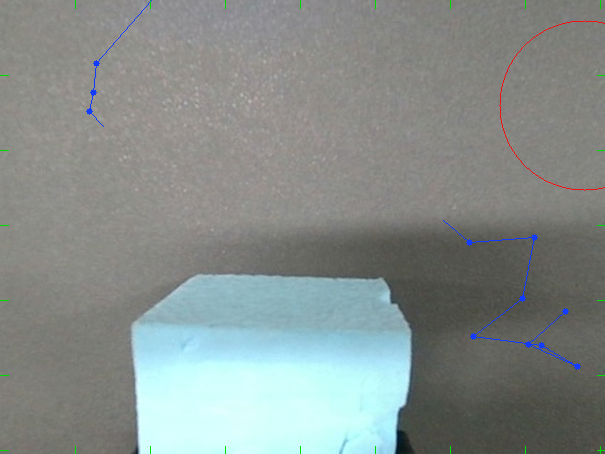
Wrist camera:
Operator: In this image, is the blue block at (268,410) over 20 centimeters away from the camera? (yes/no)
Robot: no
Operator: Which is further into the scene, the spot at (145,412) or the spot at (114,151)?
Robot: the spot at (114,151)
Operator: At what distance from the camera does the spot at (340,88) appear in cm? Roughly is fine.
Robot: about 16 centimeters
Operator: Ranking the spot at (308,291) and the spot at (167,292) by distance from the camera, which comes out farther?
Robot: the spot at (167,292)
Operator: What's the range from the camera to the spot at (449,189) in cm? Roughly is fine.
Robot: about 16 centimeters
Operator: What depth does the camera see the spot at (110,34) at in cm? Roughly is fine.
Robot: about 17 centimeters
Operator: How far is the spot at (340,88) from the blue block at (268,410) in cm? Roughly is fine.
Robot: about 10 centimeters
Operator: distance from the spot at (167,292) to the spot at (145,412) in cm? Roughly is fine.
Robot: about 6 centimeters
